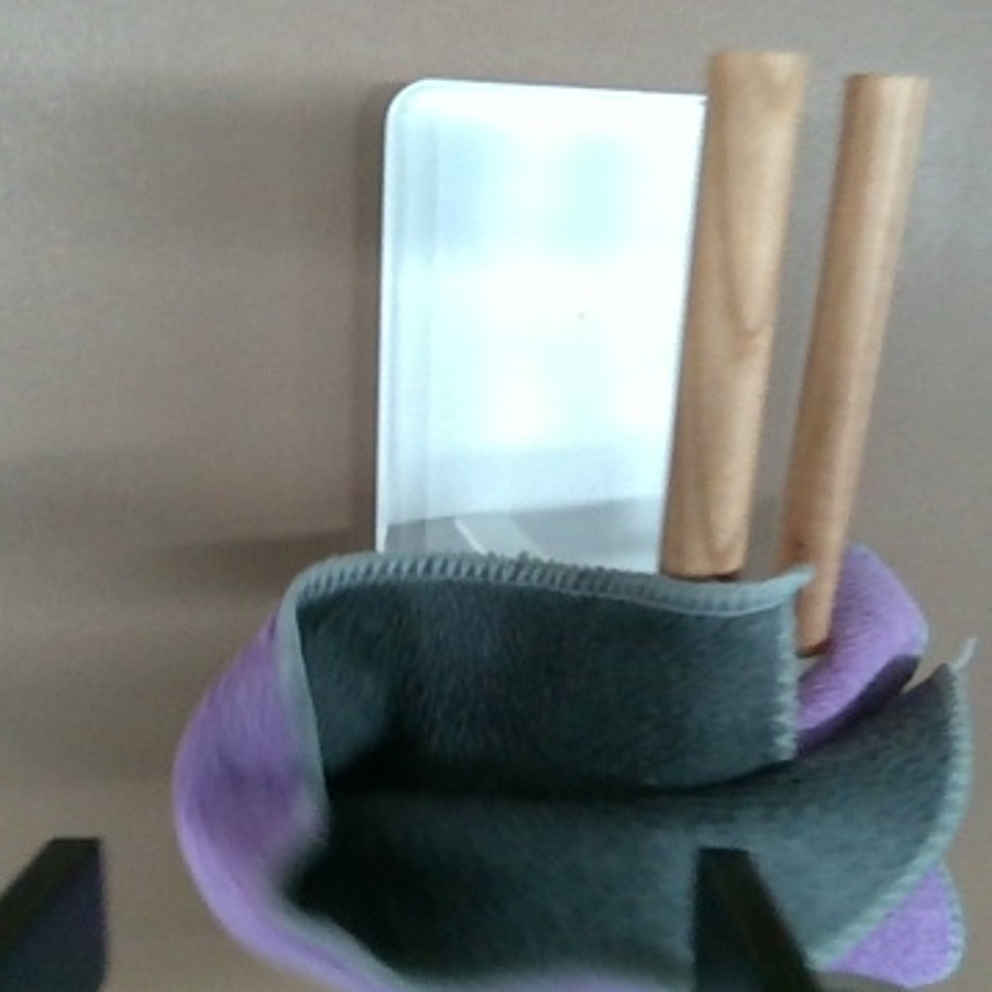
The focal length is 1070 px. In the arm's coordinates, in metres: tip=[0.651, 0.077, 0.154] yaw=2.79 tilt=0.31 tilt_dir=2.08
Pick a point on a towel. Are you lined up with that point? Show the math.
Towel: at (451, 788)
Going straight down, the gripper lands at: (380, 836)
Offset right in the image ≈ 0.014 m
Offset up in the image ≈ 0.002 m
Image right, in the arm's axes = (cos(yaw), sin(yaw)) = (cos(2.79), sin(2.79)) = (-0.939, 0.344)
Image up, in the arm's axes = (-sin(yaw), cos(yaw)) = (-0.344, -0.939)
Move = offset right × image right + offset up × image up = 0.014 × (-0.939, 0.344) + 0.002 × (-0.344, -0.939) = (-0.014, 0.003) m
Target = tip + move = (0.651, 0.077) + (-0.014, 0.003) = (0.637, 0.080) m
Distance to move = √((-0.014)² + 0.003²) = 0.014 m
Lined up (within 0.02 m)? 0.014 < 0.02, so yes
